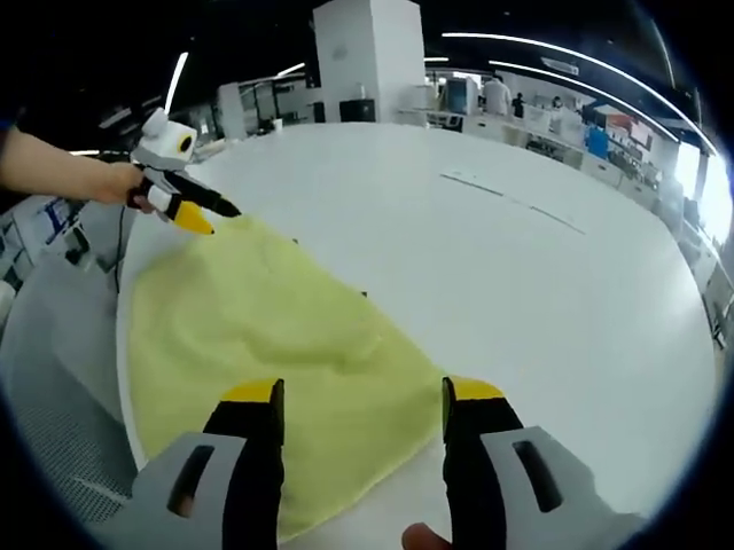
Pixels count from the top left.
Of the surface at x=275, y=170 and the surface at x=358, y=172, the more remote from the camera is the surface at x=275, y=170.
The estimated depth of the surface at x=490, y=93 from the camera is 279.0 centimeters.
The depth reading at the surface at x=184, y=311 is 19.6 centimeters.
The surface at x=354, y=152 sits 58.1 centimeters from the camera.
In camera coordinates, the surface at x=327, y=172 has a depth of 47.3 centimeters.
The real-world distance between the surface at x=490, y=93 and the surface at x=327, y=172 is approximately 431.0 centimeters.
